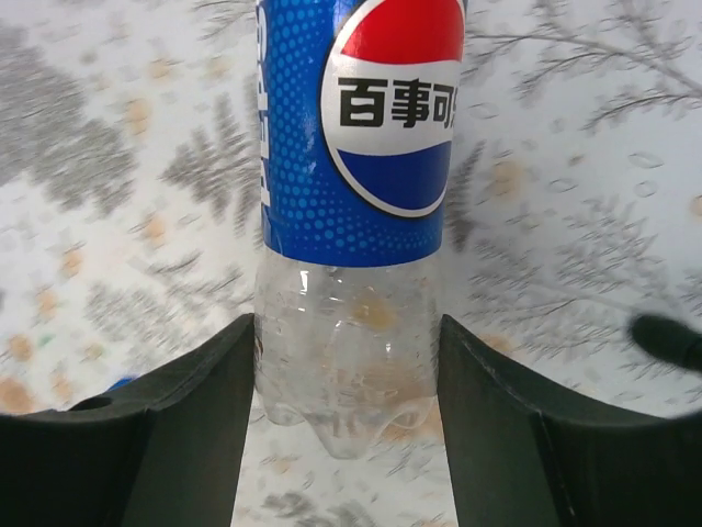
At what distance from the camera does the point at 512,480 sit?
77 mm

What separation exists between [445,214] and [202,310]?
0.14m

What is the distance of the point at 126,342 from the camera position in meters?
0.25

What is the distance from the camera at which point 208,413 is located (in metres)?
0.10

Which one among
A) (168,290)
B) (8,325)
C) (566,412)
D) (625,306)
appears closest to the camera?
(566,412)

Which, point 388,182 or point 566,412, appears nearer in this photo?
point 566,412

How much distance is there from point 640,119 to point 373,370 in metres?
0.14

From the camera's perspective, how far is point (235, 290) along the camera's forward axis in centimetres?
22.7

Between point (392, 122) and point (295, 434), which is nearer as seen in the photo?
point (392, 122)

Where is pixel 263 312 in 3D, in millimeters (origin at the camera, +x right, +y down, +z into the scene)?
(-26, 13, 128)

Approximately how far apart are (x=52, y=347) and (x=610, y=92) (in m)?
0.33

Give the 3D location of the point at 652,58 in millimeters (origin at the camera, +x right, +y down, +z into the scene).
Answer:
(114, -80, 162)

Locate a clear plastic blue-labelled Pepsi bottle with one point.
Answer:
(362, 144)

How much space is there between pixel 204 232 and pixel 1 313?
16.1 centimetres

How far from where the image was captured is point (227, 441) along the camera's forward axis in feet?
0.35

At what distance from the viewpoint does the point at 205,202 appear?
22.0 centimetres

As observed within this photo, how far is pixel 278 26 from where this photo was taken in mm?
96

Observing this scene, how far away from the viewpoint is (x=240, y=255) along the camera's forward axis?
221mm
